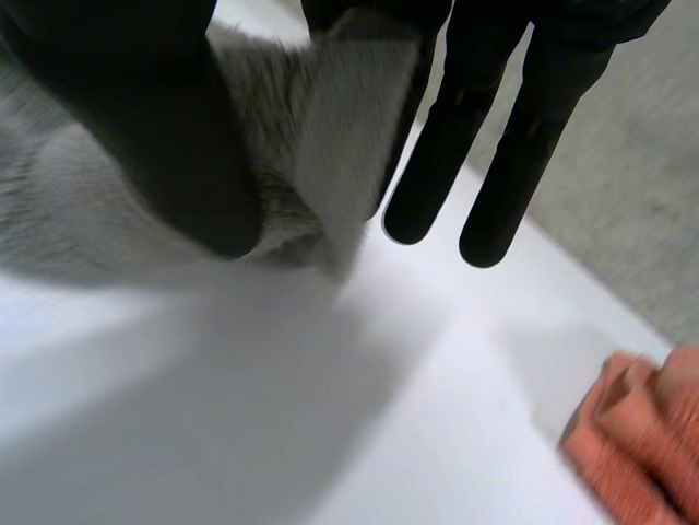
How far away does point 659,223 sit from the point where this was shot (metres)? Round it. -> About 0.50 m
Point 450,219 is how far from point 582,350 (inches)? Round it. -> About 6 in
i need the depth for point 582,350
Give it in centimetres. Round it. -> About 33 cm
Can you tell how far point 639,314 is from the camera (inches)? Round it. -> About 21 in
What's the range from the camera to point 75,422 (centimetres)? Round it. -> About 11 cm
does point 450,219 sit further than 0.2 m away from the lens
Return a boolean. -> True
